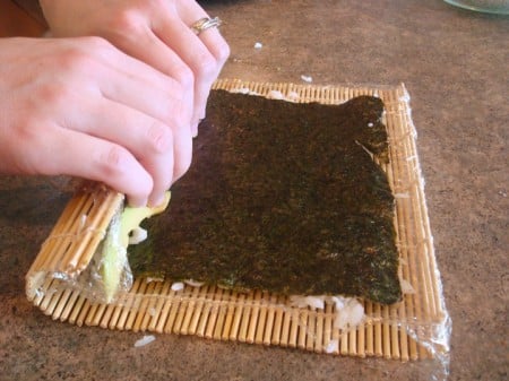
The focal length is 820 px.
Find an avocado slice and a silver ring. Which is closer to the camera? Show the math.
Avocado slice: at (121, 244), depth ≈ 42.3 cm
Silver ring: at (205, 24), depth ≈ 47.3 cm
Comparison: 42.3 < 47.3
Closer: avocado slice
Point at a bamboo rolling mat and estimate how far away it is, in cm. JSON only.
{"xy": [260, 308], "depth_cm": 41.7}
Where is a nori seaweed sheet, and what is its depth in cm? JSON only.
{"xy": [281, 201], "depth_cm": 45.9}
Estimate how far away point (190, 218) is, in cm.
45.2
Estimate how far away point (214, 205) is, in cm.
46.0
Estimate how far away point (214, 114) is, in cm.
52.7
